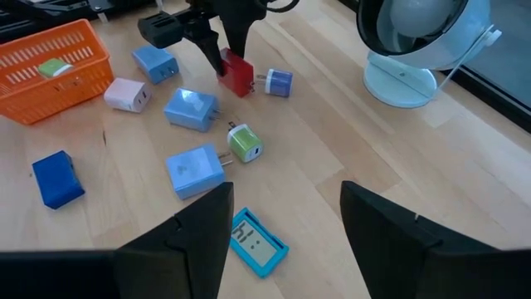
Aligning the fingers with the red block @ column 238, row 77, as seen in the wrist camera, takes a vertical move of 0.6 inches up.
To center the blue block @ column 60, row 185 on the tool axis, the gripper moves 9.3 inches left and 3.4 inches down.
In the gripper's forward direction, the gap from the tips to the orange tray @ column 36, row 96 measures 9.4 inches.
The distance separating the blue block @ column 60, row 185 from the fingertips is 11.9 inches.
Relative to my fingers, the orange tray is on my left.
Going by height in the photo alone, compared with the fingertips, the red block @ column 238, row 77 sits higher.
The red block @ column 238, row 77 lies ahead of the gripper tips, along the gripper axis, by 11.2 inches.
